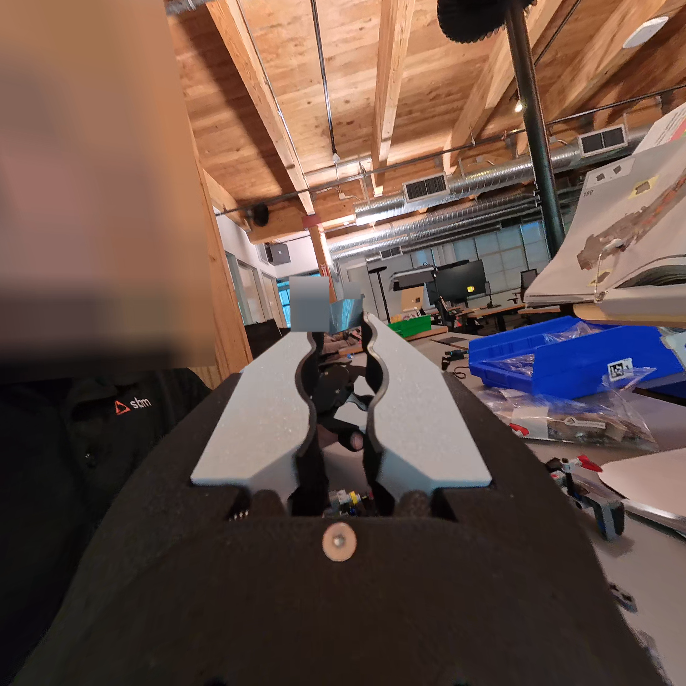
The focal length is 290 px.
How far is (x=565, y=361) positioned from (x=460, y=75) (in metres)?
4.337

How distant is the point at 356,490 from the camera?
1.198 ft

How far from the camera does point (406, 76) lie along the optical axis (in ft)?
10.369

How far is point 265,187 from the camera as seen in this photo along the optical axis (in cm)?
468.1

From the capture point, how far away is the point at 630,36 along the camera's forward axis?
2.862m

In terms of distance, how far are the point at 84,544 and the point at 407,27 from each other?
3339 millimetres

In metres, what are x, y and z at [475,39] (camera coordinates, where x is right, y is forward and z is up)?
(0.493, 1.068, 1.125)

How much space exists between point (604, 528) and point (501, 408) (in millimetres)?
237

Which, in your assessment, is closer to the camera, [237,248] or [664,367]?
[664,367]

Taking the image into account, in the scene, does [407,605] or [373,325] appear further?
[373,325]

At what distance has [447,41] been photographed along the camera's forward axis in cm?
285.9

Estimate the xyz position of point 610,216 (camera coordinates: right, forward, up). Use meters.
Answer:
(0.320, 0.345, 0.152)

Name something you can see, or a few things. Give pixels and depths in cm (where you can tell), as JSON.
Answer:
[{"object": "blue bin", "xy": [571, 367], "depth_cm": 45.6}, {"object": "shiny blue-grey plate", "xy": [347, 315], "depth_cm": 14.5}, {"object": "black-and-white square tag", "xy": [619, 369]}]

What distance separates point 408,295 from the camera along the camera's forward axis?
2.447 meters

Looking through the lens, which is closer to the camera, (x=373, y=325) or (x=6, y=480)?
(x=373, y=325)

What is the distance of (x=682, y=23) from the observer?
336.6cm

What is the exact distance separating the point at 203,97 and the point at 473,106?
3.177 metres

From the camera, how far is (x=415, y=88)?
131.79 inches
